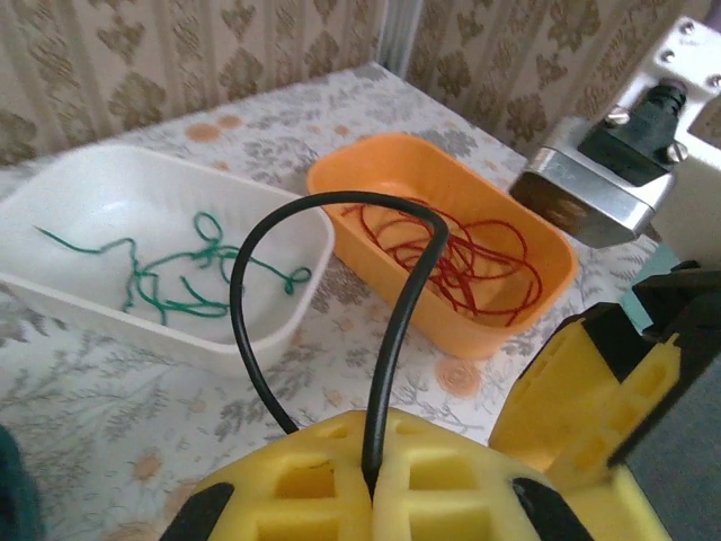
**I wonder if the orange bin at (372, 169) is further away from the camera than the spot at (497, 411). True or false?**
true

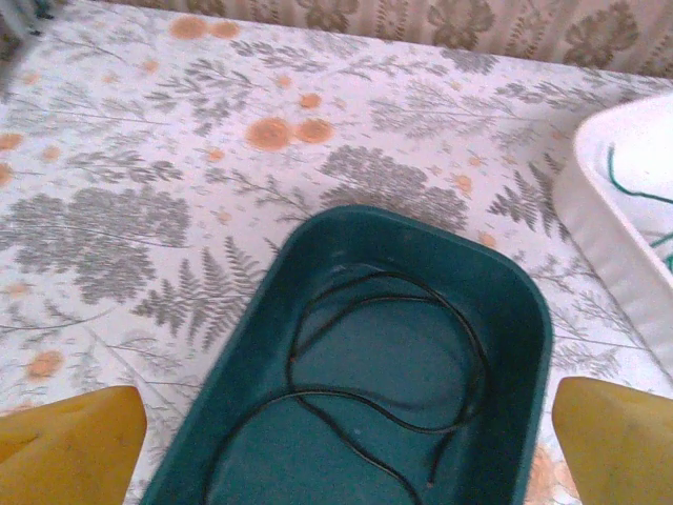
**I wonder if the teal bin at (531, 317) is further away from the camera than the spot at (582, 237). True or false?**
false

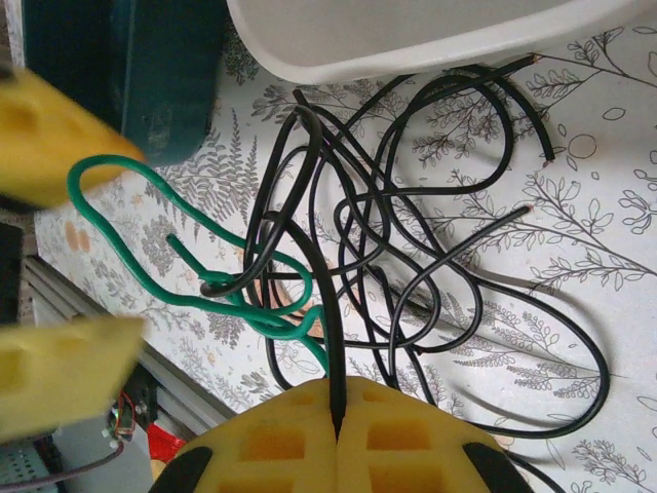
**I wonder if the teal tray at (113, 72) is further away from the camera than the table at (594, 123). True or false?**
true

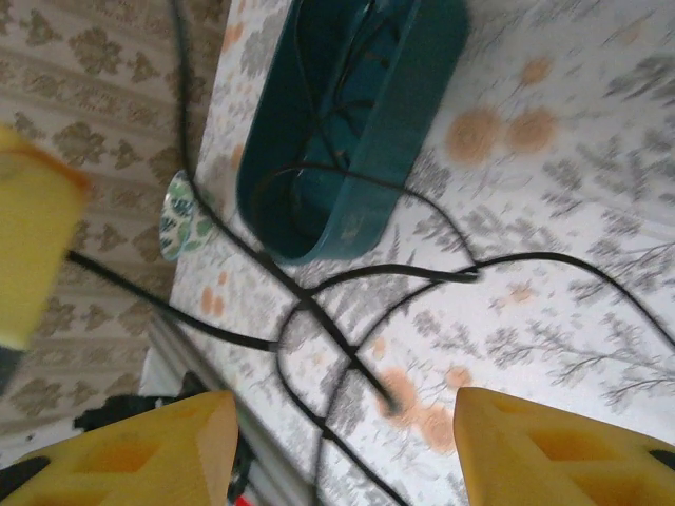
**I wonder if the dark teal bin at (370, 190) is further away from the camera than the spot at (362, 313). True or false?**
false

